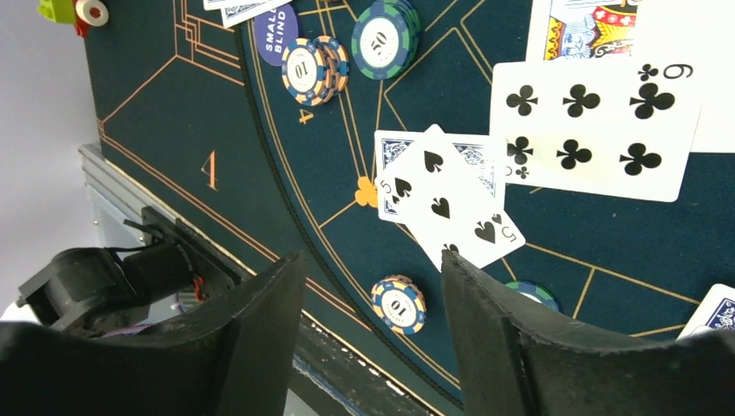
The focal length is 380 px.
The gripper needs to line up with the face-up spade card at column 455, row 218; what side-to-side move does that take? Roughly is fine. Right by 5cm.
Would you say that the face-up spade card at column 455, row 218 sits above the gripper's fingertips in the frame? Yes.
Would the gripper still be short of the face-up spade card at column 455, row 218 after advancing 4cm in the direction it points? Yes.
